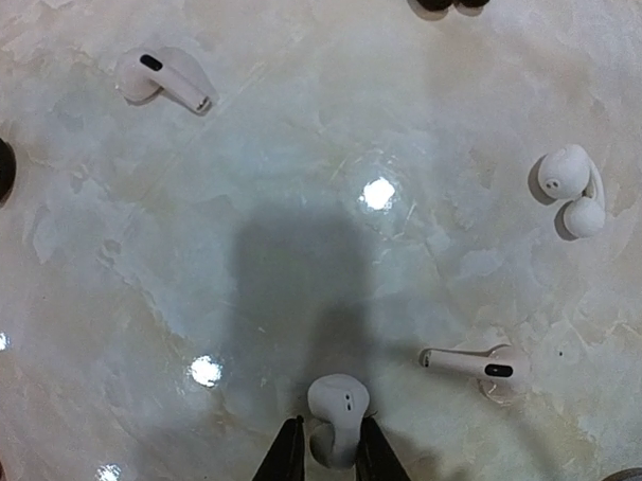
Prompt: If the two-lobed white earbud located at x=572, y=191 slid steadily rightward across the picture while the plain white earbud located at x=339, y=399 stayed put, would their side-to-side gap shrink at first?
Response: no

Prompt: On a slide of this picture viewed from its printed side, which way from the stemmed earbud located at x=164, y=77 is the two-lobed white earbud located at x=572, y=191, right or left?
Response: right

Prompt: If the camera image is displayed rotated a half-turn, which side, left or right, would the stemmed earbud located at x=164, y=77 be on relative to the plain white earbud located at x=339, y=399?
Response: right

